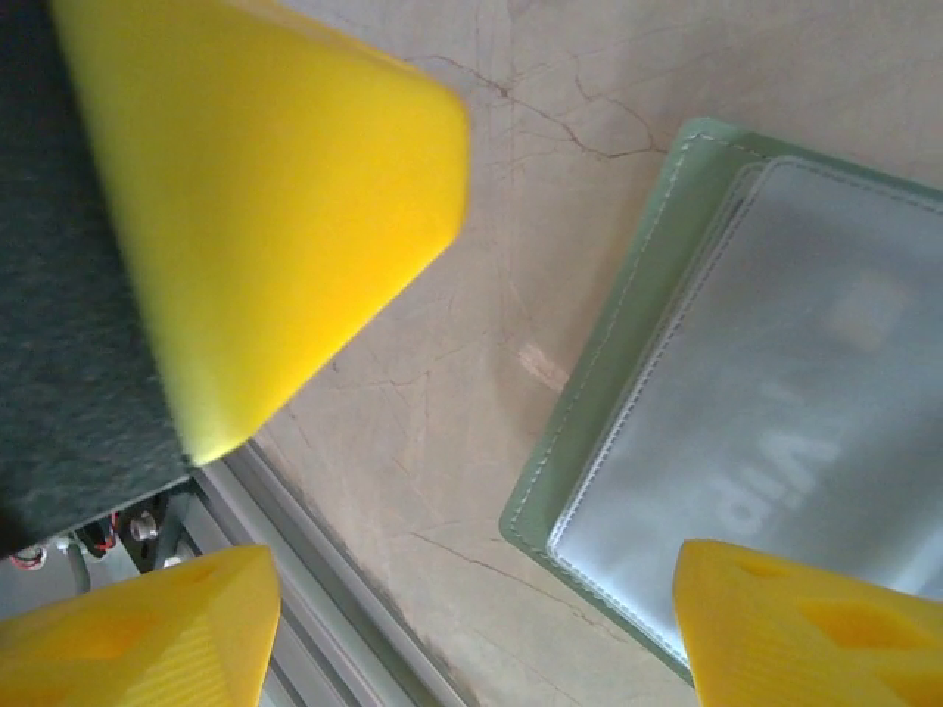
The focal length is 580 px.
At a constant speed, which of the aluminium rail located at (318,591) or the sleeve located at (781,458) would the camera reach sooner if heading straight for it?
the sleeve
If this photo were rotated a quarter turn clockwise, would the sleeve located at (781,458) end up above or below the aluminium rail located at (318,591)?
below
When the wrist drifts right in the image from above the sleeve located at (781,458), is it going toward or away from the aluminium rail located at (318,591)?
away from
